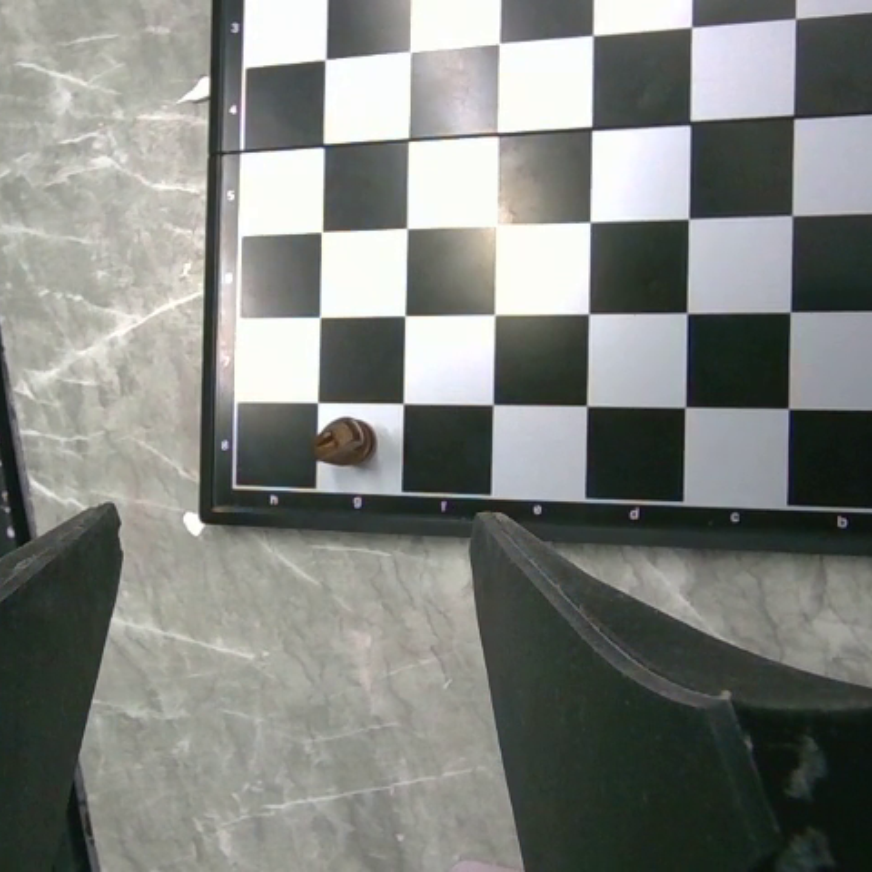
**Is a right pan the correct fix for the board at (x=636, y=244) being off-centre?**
yes

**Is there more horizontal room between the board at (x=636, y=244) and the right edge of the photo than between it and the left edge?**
no

